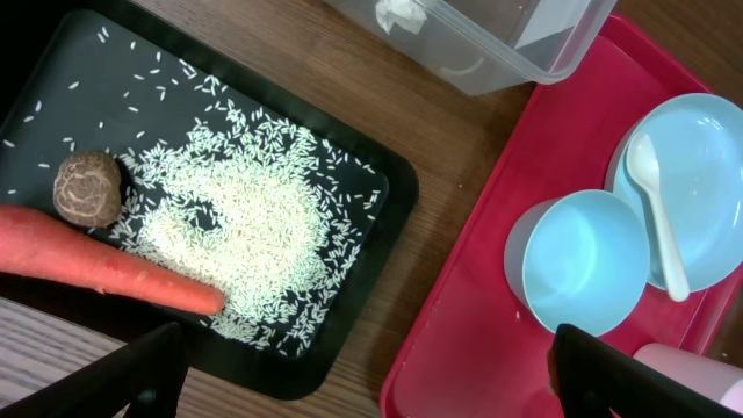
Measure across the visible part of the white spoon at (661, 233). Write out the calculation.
Real span ≈ 15.4 cm
Edge pixels: (634, 138), (681, 301)
Span in the image = sqrt((681 - 634)^2 + (301 - 138)^2) = 170 px
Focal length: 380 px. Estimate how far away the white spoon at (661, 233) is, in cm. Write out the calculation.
Distance from the camera = focal length * real span / span in the image = 380 * 15.4 / 170 = 34.4 cm
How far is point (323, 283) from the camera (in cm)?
29.4
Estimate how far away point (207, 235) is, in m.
0.271
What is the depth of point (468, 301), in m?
0.325
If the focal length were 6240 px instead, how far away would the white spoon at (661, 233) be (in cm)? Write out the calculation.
Distance from the camera = focal length * real span / span in the image = 6240 * 15.4 / 170 = 565.3 cm
